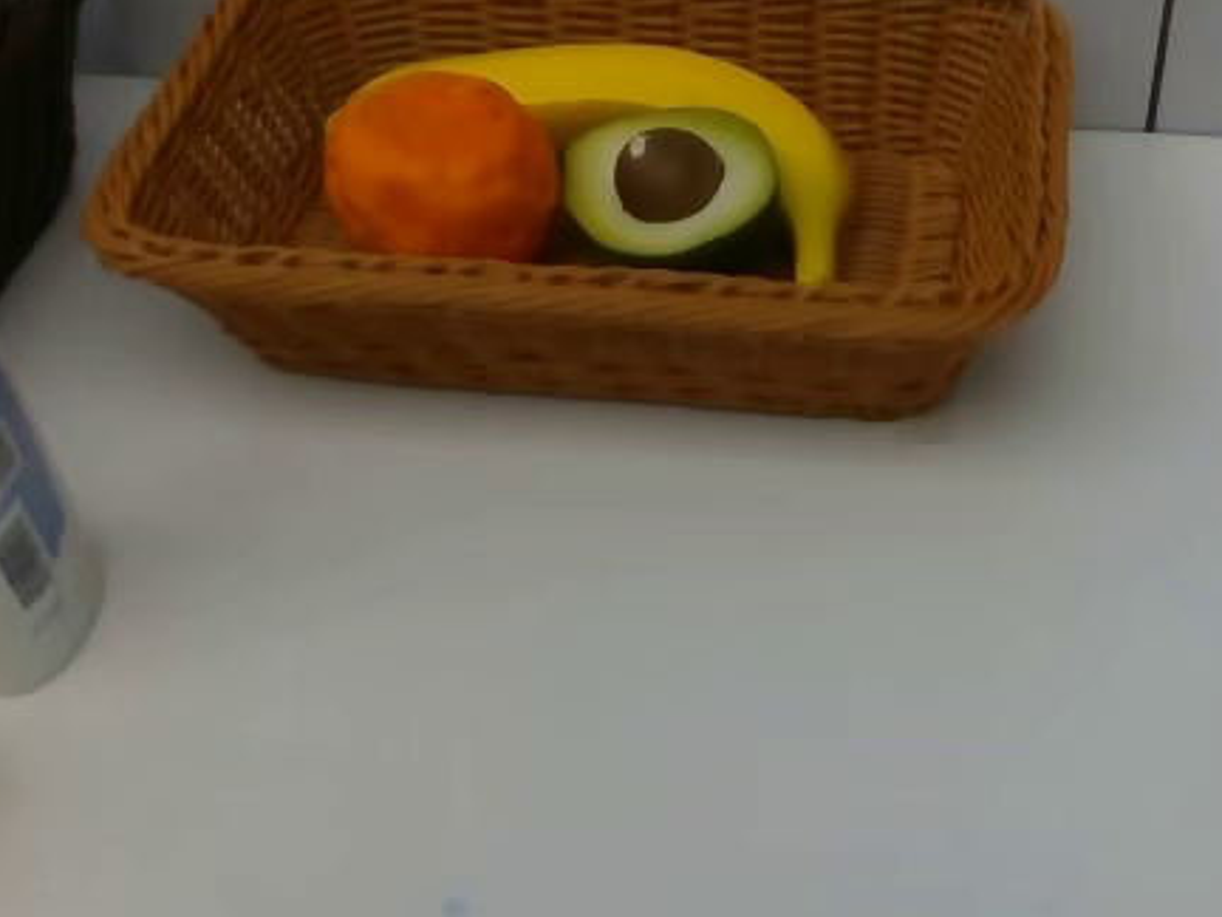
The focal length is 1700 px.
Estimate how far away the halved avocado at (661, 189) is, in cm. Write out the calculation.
Actual size ~ 7.3 cm
Edges: (564, 189), (776, 189)
Apparent size = 776 - 564 = 212 px
Distance = focal length * actual size / apparent size = 1700 * 7.3 / 212 = 58.5 cm
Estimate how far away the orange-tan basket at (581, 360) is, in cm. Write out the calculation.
Actual size ~ 30.0 cm
Edges: (118, 151), (1067, 205)
Apparent size = sqrt((1067 - 118)**2 + (205 - 151)**2) = 951 px
Distance = focal length * actual size / apparent size = 1700 * 30.0 / 951 = 53.6 cm
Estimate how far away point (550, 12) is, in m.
0.633
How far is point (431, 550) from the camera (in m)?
0.523
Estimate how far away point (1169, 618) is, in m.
0.504
